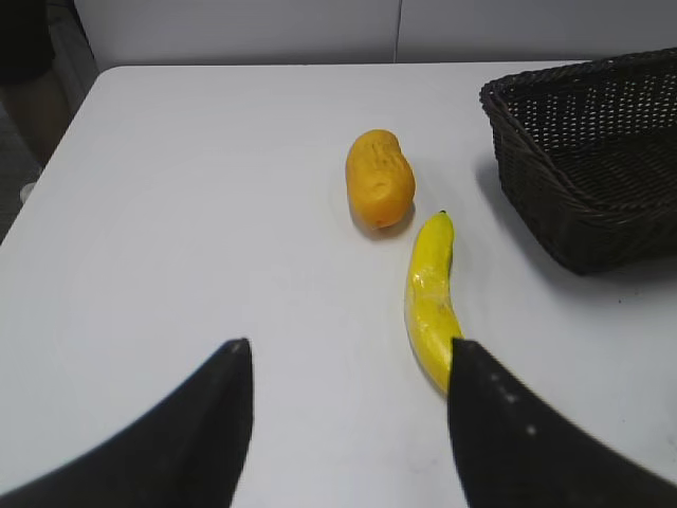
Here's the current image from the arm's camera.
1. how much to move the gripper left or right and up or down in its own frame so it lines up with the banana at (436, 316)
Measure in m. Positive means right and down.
[+0.058, +0.091]
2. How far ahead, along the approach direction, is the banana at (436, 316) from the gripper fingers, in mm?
185
